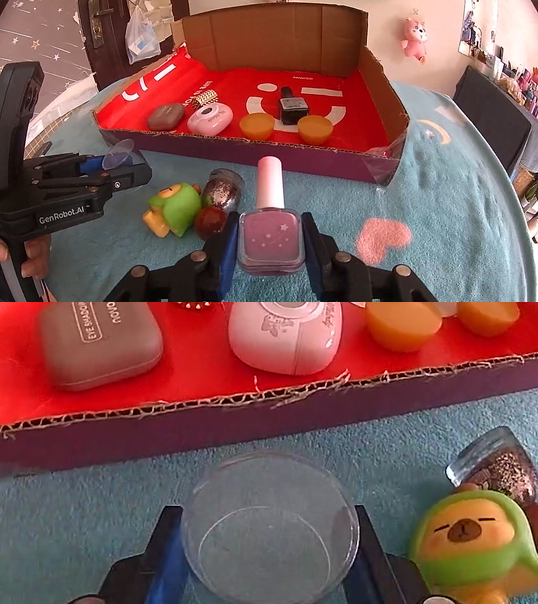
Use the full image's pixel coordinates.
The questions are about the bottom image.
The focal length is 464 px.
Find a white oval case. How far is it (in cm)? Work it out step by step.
Position in the image: (286, 333)
Edge pixels: (228, 312), (340, 333)
Span in pixels = sqrt((340 - 228)^2 + (333 - 312)^2) = 114 px
True span ≈ 4.5 cm
Depth = focal length * true span / span in pixels = 464 * 4.5 / 114 = 18.3 cm
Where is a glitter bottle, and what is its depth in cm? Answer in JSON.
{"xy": [502, 468], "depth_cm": 14.6}
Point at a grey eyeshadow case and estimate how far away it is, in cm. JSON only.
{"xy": [100, 345], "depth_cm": 16.6}
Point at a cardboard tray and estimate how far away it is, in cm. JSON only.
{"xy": [235, 423], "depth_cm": 14.3}
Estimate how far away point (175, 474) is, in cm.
15.8
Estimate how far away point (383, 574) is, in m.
0.088
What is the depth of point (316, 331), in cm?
17.6
